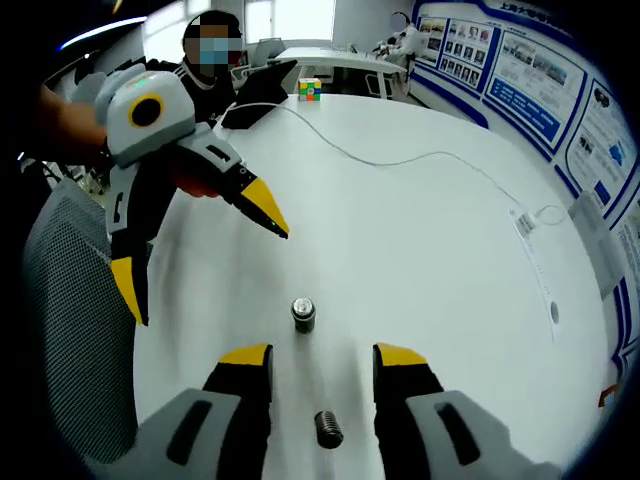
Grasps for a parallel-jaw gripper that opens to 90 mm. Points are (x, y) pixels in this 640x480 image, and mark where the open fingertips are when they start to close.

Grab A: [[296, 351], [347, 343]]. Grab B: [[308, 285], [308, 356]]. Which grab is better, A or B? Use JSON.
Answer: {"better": "B", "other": "misses"}

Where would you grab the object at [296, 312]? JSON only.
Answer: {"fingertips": [[279, 322], [328, 315]]}

